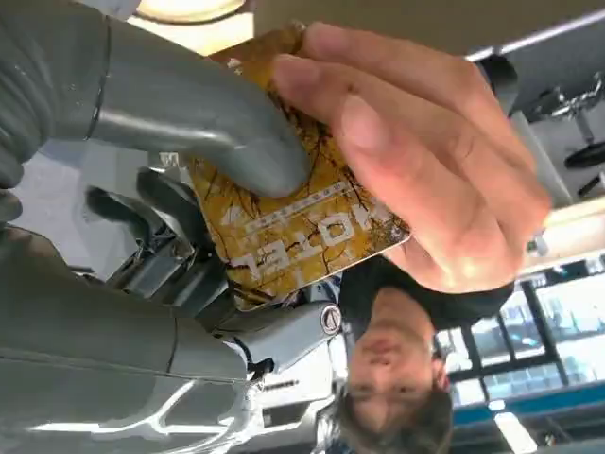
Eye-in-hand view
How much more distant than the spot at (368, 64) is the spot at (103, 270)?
49.4 inches.
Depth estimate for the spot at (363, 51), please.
5.2 inches.
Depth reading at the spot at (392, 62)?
5.1 inches.
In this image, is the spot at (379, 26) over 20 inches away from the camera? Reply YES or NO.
NO.
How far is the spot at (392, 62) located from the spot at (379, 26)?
5.5 inches.
